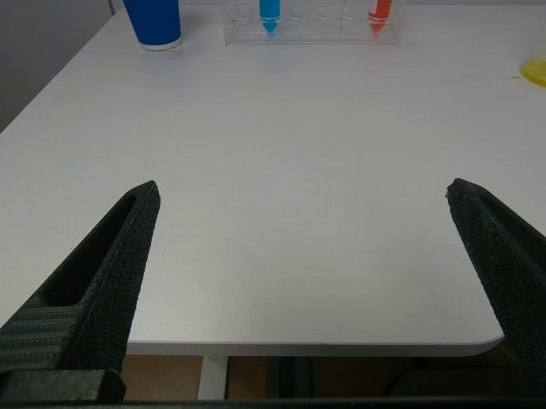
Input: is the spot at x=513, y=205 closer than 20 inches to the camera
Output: yes
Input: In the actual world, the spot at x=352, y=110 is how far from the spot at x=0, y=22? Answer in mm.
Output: ~726 millimetres
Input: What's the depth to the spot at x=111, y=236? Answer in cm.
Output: ~9.5 centimetres
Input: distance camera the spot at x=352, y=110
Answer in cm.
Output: ~38.4 centimetres
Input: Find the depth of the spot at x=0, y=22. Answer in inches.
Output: ~27.6 inches
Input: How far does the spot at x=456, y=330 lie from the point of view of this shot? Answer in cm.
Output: ~21.6 centimetres
